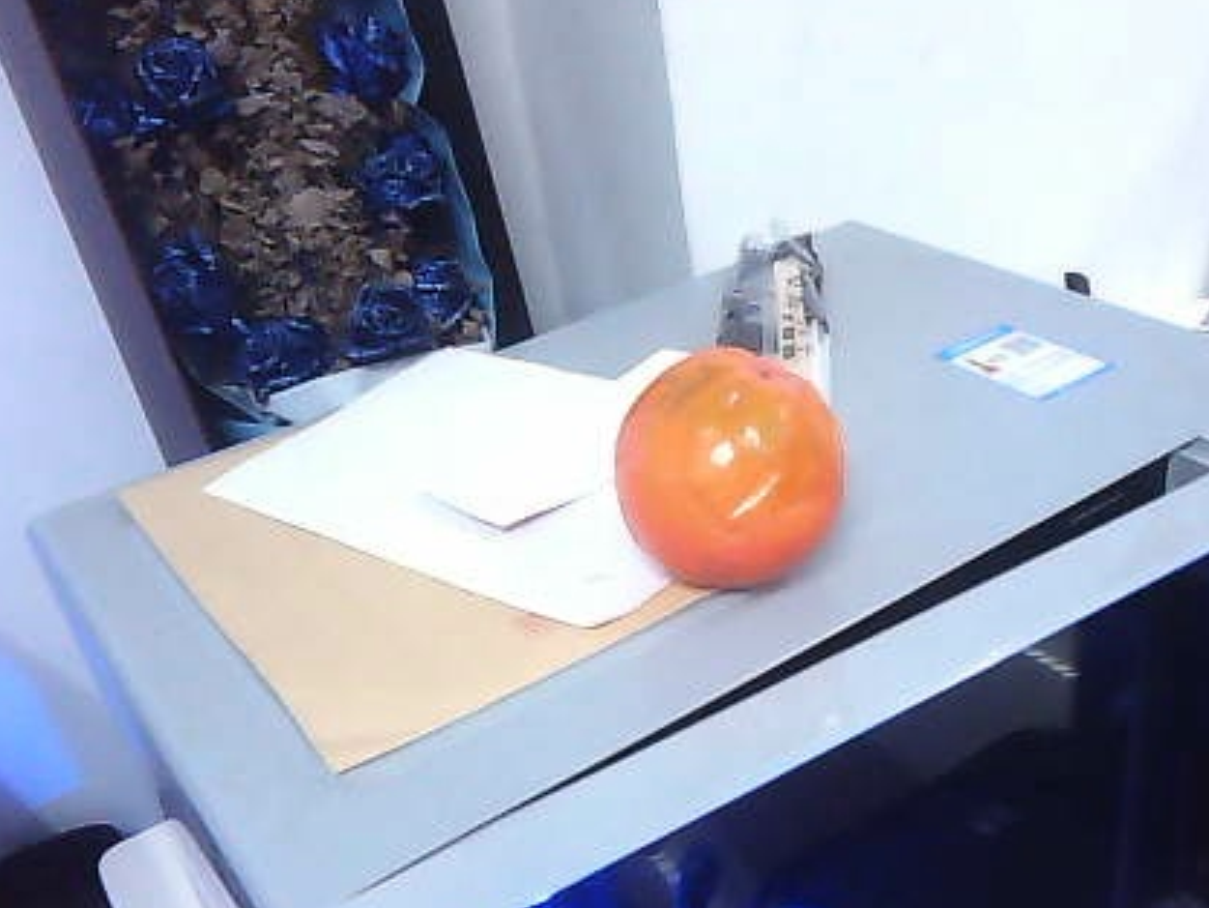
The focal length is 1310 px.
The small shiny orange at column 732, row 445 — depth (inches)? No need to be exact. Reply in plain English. The small shiny orange at column 732, row 445 is at a depth of 16 inches.
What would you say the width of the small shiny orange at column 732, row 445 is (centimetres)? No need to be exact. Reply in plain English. Measured across, the small shiny orange at column 732, row 445 comes to 8 centimetres.
